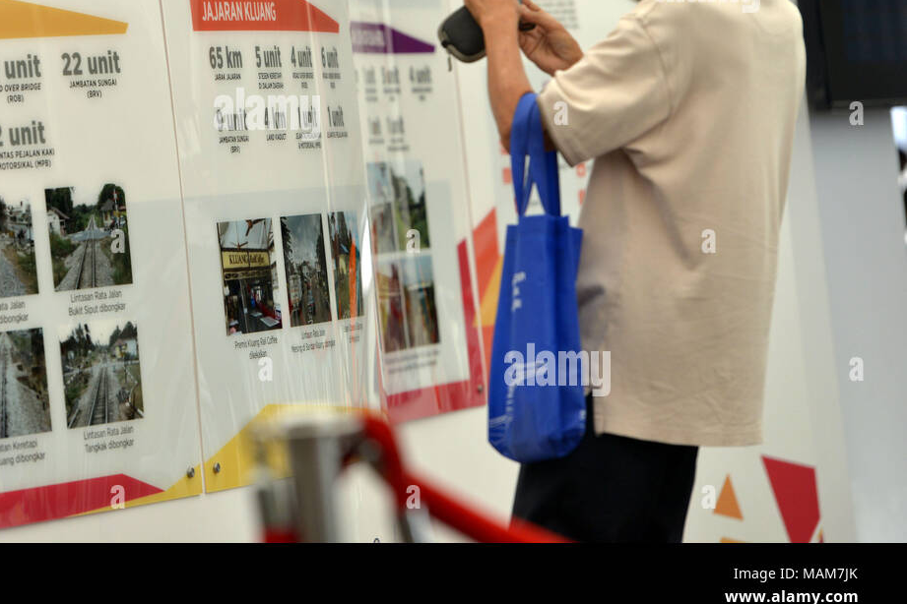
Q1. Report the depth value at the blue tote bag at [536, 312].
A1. 258.4 cm

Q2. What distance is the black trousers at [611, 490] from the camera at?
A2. 260.2 cm

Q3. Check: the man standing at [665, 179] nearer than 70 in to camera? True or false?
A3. false

